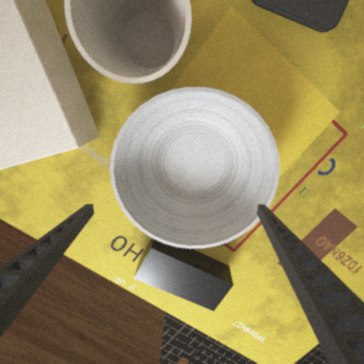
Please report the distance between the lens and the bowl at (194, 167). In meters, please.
0.246

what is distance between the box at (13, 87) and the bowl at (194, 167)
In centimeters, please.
15.1

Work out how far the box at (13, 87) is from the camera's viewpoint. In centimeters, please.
18.4

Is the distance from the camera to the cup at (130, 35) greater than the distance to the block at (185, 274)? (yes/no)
No

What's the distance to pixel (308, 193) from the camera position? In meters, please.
0.256

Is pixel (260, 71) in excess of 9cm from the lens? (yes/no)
Yes

